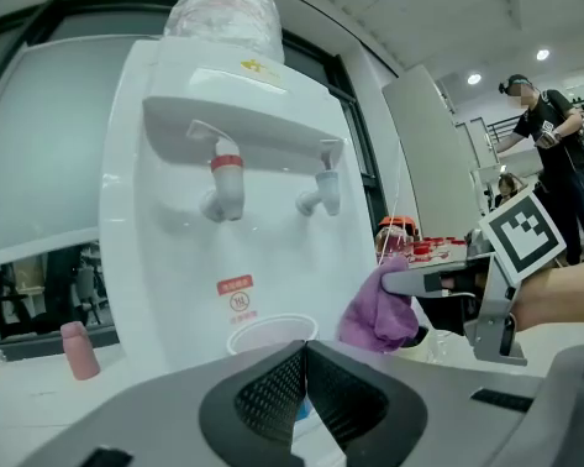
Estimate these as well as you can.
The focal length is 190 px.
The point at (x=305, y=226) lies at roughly 22.7 cm from the camera.
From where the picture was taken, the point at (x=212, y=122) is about 16.2 cm away.
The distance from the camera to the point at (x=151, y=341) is 9.6 cm.
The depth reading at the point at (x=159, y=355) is 9.6 cm.
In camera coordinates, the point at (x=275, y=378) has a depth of 6.7 cm.
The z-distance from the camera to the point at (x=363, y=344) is 20.5 cm.
